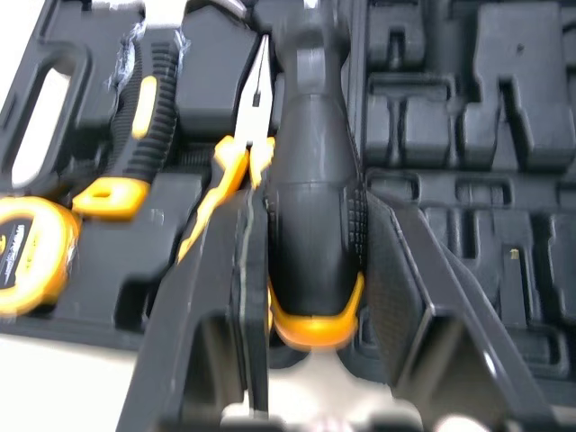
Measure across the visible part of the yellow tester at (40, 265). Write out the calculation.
Real size ~ 4.8 cm
Edges: (40, 198), (40, 304)
Size in pixels = 304 - 198 = 106 px
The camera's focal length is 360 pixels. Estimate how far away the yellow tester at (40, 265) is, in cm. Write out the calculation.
Distance from the camera = focal length * real size / size in pixels = 360 * 4.8 / 106 = 16.3 cm
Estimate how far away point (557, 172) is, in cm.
15.2
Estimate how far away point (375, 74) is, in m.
0.180
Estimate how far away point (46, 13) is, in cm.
20.9
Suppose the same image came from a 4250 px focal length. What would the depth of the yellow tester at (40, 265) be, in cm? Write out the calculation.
Distance from the camera = focal length * real size / size in pixels = 4250 * 4.8 / 106 = 192.5 cm
